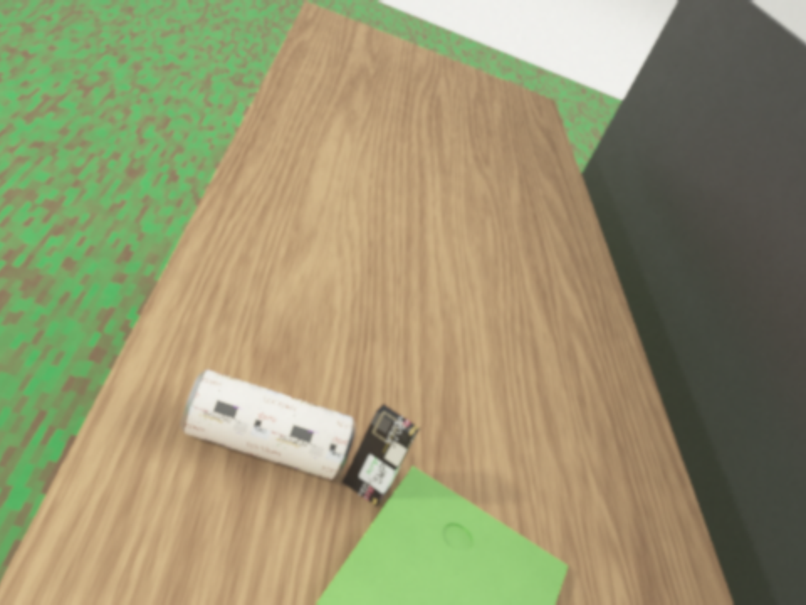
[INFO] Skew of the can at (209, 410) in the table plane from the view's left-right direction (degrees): 5
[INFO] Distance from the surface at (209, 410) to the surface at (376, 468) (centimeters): 14.1
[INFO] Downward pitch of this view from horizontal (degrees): 33
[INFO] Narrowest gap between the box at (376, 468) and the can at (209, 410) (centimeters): 0.5
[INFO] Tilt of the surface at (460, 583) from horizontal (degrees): 0
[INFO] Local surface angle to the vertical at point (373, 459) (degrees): 0
